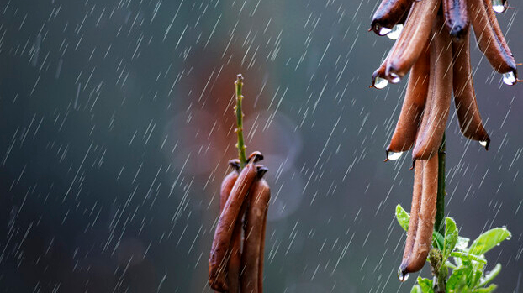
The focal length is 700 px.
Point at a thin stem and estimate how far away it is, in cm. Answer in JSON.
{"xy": [240, 119], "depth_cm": 19.2}
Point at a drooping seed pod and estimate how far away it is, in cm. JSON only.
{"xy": [232, 260], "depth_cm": 18.5}
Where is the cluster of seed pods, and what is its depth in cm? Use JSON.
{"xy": [446, 5], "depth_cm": 15.1}
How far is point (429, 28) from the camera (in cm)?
15.2
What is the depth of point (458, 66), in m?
0.15
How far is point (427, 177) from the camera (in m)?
0.16
